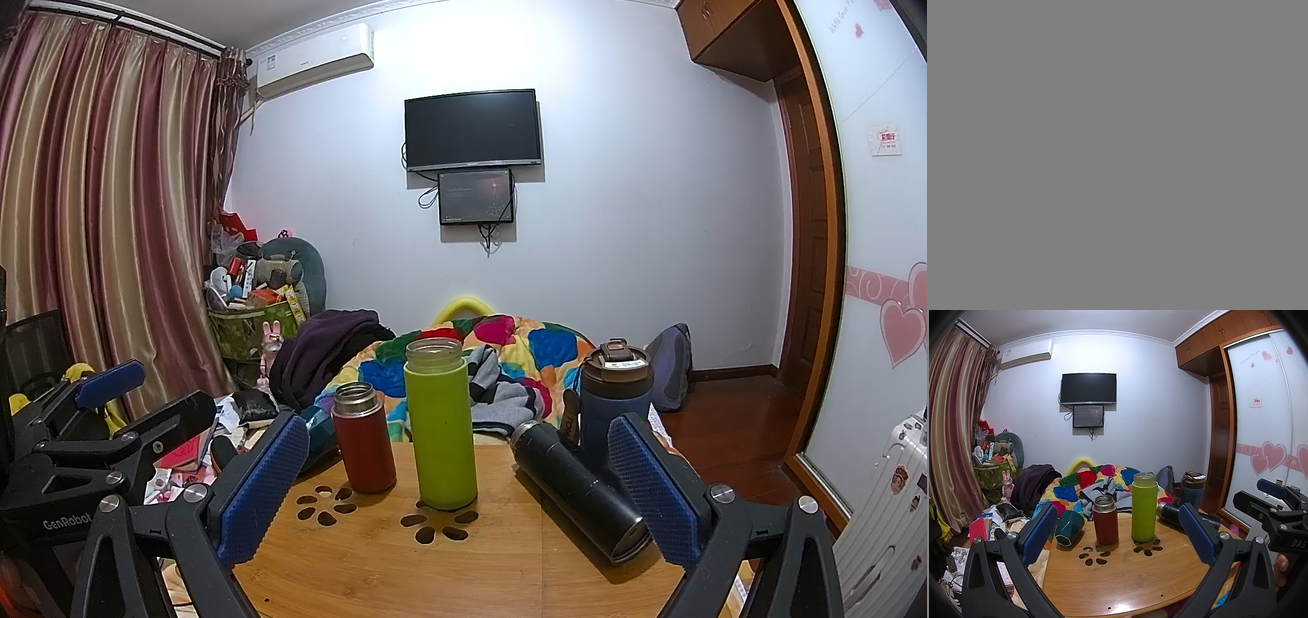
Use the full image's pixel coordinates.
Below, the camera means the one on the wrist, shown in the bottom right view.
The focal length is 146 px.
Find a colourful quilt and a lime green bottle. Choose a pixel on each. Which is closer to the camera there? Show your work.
Colourful quilt: pixel (1088, 478), depth ≈ 98.8 cm
Lime green bottle: pixel (1144, 508), depth ≈ 32.8 cm
Compare the depths: 32.8 < 98.8
Closer to the camera: lime green bottle
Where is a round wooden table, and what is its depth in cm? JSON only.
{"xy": [1123, 578], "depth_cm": 23.4}
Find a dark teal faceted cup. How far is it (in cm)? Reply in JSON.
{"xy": [1069, 529], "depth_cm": 33.1}
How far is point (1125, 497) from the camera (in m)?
0.801
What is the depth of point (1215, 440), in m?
2.175
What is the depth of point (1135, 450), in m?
2.107
